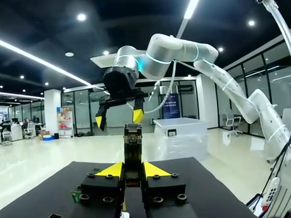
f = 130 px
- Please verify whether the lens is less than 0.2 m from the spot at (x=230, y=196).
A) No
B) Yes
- A
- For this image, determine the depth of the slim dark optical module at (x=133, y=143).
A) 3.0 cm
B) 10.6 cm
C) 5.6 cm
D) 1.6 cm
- B
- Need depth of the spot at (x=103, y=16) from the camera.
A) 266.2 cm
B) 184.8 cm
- B
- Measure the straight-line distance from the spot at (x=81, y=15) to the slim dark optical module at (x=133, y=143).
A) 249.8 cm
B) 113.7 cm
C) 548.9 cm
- A
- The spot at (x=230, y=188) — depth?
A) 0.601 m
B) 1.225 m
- B
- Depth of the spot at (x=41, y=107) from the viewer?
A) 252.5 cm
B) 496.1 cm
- B
